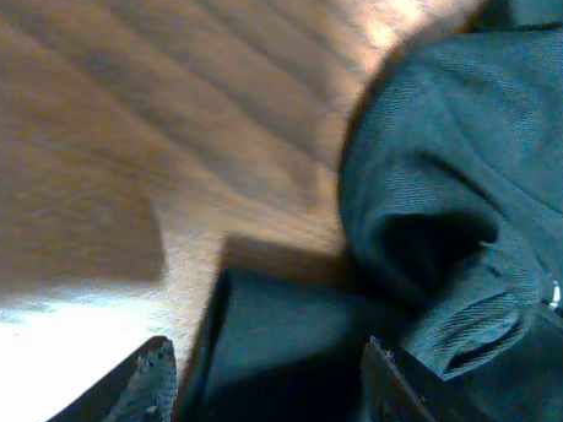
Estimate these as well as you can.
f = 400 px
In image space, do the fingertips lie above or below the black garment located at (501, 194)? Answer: Below
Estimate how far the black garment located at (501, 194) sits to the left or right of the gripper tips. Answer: Right by 3.5 in
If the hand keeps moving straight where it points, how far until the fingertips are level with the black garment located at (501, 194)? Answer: 2.8 in
